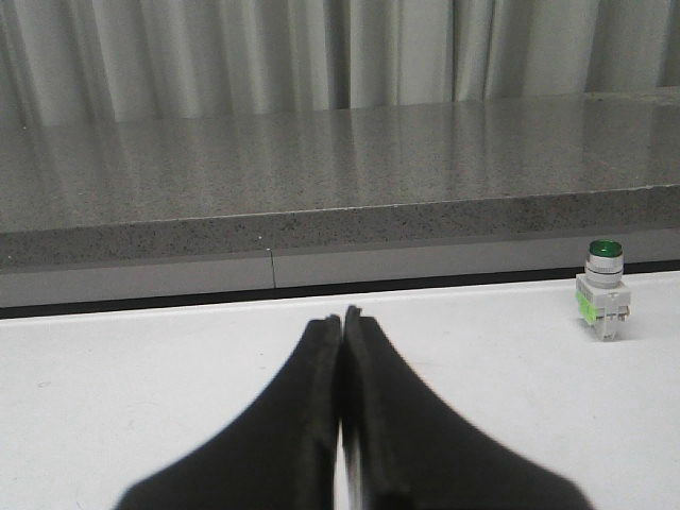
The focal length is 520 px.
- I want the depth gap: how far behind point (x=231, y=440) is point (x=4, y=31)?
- 98.4 centimeters.
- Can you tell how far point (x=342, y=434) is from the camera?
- 10.8 centimeters.
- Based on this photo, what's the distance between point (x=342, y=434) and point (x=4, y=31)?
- 124.5 centimeters.
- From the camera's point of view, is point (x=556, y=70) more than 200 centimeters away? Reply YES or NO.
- NO.
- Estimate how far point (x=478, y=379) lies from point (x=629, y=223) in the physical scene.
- 24.3 centimeters.
